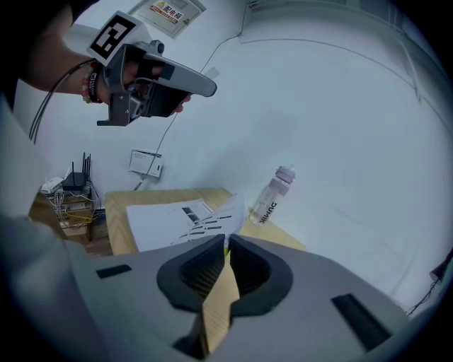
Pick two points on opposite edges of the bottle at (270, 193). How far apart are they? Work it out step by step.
Real span ≈ 7.5 cm
Edges: (265, 190), (280, 199)
Span in the image = √((280 − 265)² + (199 − 190)²) = 17 px
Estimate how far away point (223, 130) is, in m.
0.737
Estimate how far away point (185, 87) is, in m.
0.108
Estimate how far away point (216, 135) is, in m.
0.767
